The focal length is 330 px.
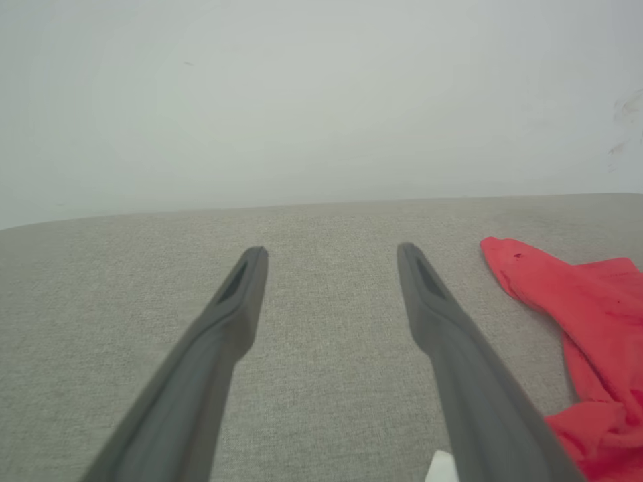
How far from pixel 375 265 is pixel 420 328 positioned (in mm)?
248

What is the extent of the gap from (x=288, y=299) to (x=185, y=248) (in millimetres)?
148

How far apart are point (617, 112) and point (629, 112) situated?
0.028m

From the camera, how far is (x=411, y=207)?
45.0cm

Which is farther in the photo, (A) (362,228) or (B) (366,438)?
(A) (362,228)

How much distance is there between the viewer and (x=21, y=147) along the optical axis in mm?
548

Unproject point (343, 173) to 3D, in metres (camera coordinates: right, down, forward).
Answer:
(0.042, -0.131, 0.624)

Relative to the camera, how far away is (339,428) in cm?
20.4

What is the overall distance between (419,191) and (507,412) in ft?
2.117

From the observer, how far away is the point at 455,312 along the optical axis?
75 millimetres

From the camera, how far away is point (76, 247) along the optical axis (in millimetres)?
382

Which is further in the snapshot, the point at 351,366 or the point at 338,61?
the point at 338,61

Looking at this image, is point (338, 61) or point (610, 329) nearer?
point (610, 329)

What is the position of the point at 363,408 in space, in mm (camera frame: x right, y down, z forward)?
(27, 109, 213)

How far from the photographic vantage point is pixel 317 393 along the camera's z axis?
22.2cm

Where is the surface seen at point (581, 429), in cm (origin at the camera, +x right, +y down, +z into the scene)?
(14.1, 10.3, 16.5)

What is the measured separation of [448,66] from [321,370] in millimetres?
538

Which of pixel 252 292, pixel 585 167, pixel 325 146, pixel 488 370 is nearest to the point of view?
pixel 488 370

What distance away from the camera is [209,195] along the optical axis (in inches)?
24.58

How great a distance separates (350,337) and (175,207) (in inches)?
19.48

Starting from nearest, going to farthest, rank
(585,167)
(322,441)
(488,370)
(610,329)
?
(488,370) < (322,441) < (610,329) < (585,167)

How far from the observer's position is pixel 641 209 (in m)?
0.453

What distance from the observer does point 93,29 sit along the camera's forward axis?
1.531 ft
